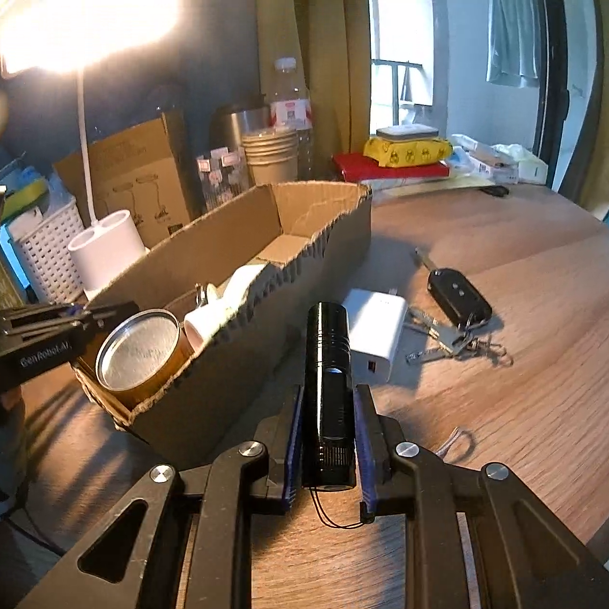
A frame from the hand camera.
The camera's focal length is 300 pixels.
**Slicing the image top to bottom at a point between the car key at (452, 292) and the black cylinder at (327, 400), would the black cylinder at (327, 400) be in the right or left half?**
left

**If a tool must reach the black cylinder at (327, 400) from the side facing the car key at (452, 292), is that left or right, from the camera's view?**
right

